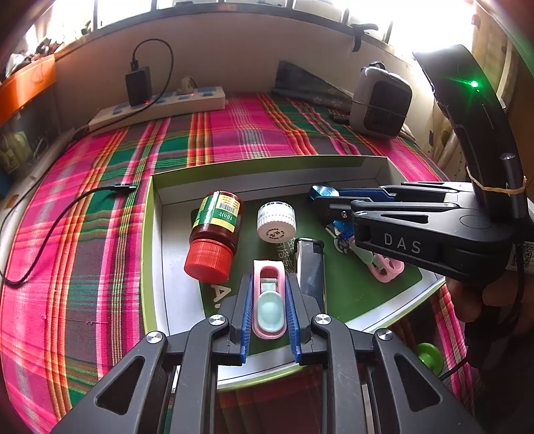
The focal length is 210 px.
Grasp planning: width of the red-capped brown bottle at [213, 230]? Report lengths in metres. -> Around 0.029 metres
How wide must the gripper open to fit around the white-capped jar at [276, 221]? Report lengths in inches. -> Around 1.0 inches
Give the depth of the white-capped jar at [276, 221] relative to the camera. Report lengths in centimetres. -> Around 13.5 centimetres
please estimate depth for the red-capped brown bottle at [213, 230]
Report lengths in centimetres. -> Around 11.7 centimetres
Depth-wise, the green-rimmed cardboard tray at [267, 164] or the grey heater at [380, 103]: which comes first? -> The green-rimmed cardboard tray
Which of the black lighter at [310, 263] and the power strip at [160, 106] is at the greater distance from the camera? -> The power strip
